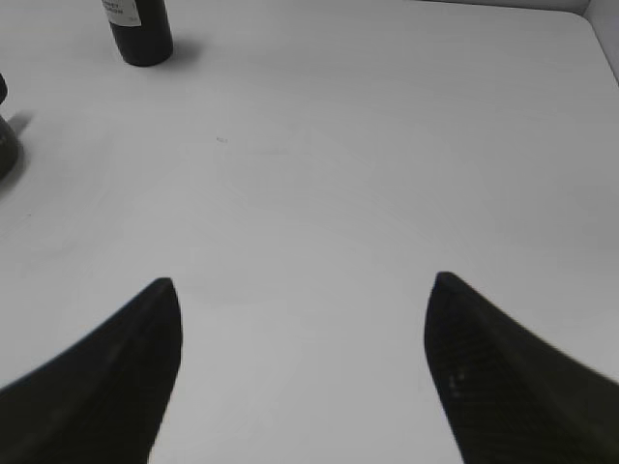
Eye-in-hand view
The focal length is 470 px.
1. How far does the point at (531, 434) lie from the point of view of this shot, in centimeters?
About 7.3 centimeters
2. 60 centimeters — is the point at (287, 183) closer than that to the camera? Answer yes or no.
Yes
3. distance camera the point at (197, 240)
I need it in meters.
About 0.368 meters
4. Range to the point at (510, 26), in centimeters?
About 56.6 centimeters
